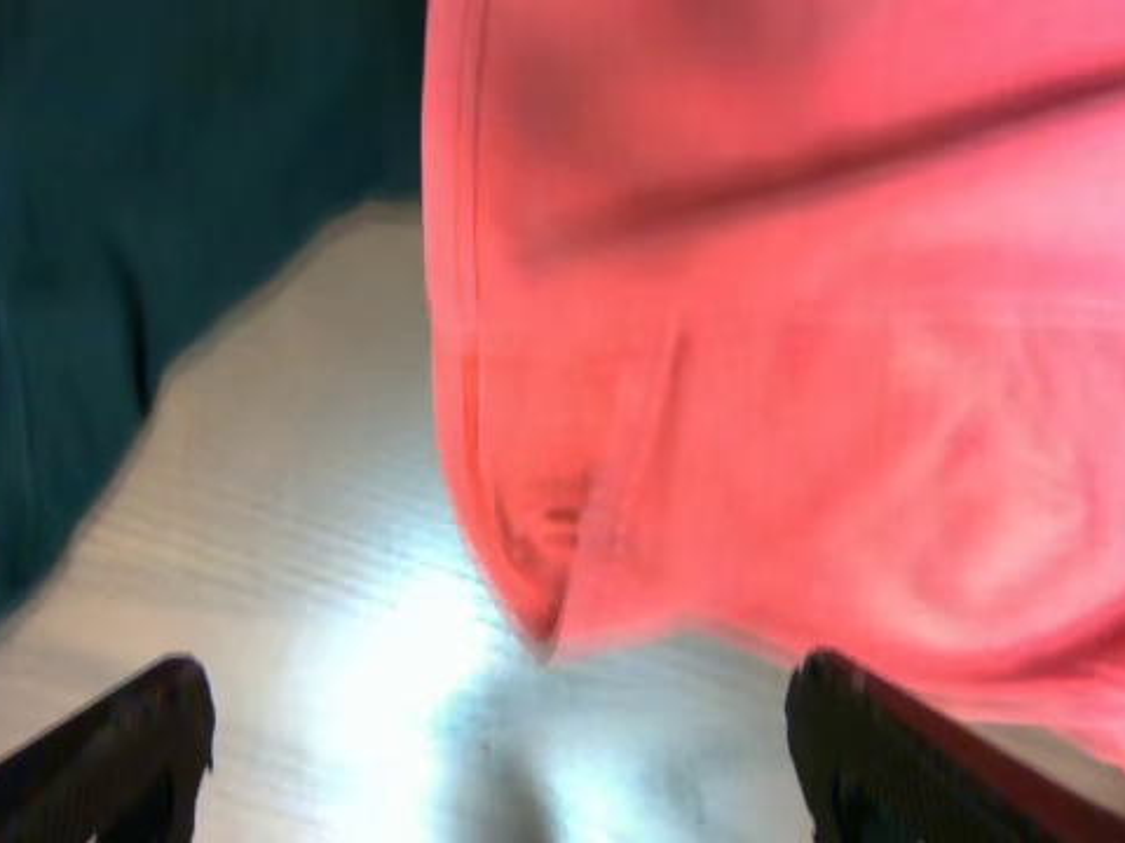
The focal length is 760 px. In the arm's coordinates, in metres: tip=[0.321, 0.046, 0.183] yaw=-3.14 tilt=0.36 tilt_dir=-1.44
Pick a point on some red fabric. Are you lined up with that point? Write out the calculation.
Red fabric: pixel (835, 230)
Going straight down, the gripper lands at: (521, 458)
Offset right in the image ≈ 0.111 m
Offset up in the image ≈ 0.086 m
Image right, in the arm's axes = (cos(yaw), sin(yaw)) = (cos(-3.14), sin(-3.14)) = (-1.000, -0.002)
Image up, in the arm's axes = (-sin(yaw), cos(yaw)) = (0.002, -1.000)
Move = offset right × image right + offset up × image up = 0.111 × (-1.000, -0.002) + 0.086 × (0.002, -1.000) = (-0.111, -0.086) m
Target = tip + move = (0.321, 0.046) + (-0.111, -0.086) = (0.210, -0.040) m
Length of the move = √((-0.111)² + (-0.086)²) = 0.140 m
Lined up (within 0.02 m)? 0.140 ≥ 0.02, so no
